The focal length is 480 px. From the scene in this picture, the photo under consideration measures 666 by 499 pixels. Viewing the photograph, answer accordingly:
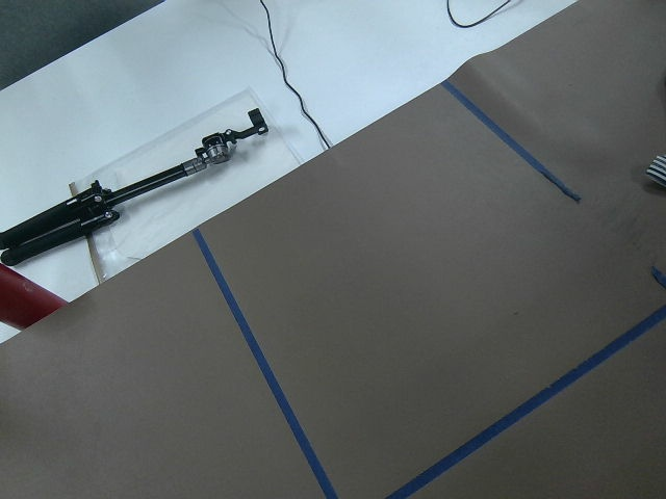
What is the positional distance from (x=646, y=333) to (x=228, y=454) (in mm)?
442

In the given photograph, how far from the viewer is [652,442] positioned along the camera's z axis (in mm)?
437

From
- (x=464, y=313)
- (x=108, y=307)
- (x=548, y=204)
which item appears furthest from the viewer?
(x=108, y=307)

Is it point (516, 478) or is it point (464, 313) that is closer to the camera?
point (516, 478)

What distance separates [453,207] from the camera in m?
0.589

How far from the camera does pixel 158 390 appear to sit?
55.0 centimetres

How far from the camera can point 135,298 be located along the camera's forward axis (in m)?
0.612

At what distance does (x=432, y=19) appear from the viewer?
0.901m

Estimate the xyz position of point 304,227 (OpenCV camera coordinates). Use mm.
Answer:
(-37, -32, 617)

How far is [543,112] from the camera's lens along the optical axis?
62.9 centimetres

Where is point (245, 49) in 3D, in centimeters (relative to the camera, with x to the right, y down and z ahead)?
(-17.5, -40.2, 95.8)

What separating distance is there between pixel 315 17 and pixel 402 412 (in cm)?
79.6

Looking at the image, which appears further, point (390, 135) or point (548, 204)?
point (390, 135)

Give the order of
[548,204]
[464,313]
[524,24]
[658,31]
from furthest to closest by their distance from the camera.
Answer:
[524,24] → [658,31] → [548,204] → [464,313]

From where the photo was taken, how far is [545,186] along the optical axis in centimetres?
57.9

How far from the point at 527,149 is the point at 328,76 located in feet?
1.371

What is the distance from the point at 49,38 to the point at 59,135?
319mm

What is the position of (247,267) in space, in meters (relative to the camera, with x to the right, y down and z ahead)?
(-0.108, 0.019, 0.604)

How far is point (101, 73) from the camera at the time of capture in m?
1.005

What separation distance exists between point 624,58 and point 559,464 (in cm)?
53.0

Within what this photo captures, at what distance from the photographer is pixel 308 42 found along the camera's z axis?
93.3 cm

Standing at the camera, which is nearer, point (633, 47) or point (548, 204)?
point (548, 204)

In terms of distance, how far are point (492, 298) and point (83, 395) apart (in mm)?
480
